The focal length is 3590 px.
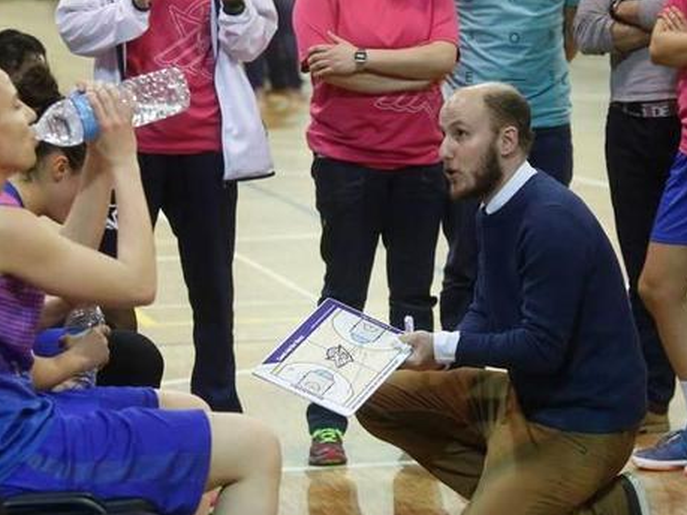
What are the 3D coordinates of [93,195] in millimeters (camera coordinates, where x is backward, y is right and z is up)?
(-7063, -491, 122)

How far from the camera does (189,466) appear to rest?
6.27 metres

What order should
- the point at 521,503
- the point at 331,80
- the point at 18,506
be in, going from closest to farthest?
the point at 18,506 < the point at 521,503 < the point at 331,80

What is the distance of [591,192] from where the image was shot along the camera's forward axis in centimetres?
2013

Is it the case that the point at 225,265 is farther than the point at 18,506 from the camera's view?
Yes

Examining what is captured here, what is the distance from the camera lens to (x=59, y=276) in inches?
236

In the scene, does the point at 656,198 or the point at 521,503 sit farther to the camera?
the point at 656,198

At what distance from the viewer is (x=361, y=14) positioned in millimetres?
9946

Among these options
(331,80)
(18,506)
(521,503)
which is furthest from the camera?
(331,80)

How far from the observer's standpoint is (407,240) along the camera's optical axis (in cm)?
1018

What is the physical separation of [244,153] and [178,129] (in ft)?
0.62

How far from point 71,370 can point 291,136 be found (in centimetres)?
1748

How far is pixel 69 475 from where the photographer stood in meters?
6.11

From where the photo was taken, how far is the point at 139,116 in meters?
9.01

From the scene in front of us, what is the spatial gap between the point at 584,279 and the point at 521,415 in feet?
1.55

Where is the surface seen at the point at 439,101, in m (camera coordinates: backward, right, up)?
(-10.17, 0.27, 0.44)

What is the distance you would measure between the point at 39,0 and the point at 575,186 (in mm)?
19542

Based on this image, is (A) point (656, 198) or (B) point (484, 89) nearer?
(B) point (484, 89)

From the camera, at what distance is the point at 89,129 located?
21.8ft

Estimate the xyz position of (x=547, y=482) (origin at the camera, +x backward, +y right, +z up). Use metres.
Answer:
(-7.98, 0.45, -0.50)

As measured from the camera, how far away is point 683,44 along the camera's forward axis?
30.7ft

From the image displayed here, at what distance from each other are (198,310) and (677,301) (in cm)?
131

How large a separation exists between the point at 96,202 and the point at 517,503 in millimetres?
1392
